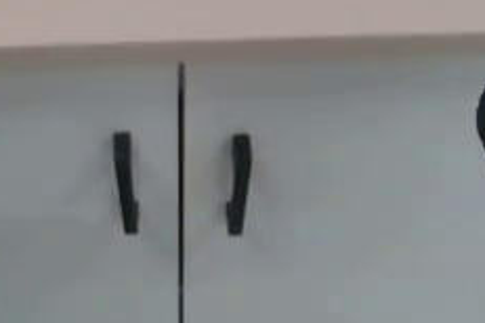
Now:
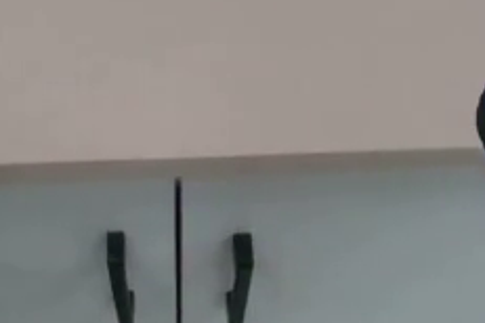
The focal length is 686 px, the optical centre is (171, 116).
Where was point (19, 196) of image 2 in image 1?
[33, 84]
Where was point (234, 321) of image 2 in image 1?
[234, 230]
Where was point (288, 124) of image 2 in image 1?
[285, 15]
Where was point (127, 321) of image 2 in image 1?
[131, 229]
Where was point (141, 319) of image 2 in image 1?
[145, 227]
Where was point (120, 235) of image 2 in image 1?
[127, 136]
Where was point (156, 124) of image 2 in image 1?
[161, 14]
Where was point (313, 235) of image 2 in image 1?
[309, 137]
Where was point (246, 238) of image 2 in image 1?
[246, 140]
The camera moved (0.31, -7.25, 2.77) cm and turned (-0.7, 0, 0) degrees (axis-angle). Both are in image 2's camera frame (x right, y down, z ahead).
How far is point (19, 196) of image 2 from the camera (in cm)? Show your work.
Same point in image 1: (33, 84)
Lens distortion: small
Corrected for the turn = (33, 84) rotated by (0.7, 0, 0) degrees = (33, 76)
Shift in y = 76 − 196 = -120 px
Pixels from centre = 76 − 116 = -40 px
Depth = (focal length × move down − pixels from centre × move ahead) ÷ shift = (686 × (-7.25) − (-40) × 2.77) ÷ (-120) = (-4973.5 − (-110.8)) ÷ (-120) = -4862.7 ÷ (-120) = 40.5 cm
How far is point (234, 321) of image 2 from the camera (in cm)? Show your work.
Same point in image 1: (234, 230)
Lens distortion: small
Corrected for the turn = (234, 230) rotated by (0.7, 0, 0) degrees = (234, 221)
Shift in y = 221 − 321 = -100 px
Pixels from centre = 221 − 116 = 105 px
Depth = (focal length × move down − pixels from centre × move ahead) ÷ shift = (686 × (-7.25) − 105 × 2.77) ÷ (-100) = (-4973.5 − 290.85) ÷ (-100) = -5264.35 ÷ (-100) = 52.6 cm
